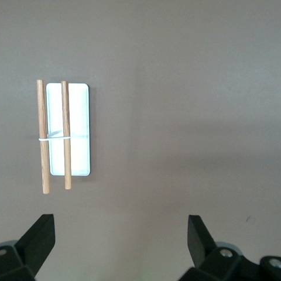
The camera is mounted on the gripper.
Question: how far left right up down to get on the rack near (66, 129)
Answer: Left by 13.9 cm, up by 6.2 cm

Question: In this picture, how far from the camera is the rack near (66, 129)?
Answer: 49.4 cm

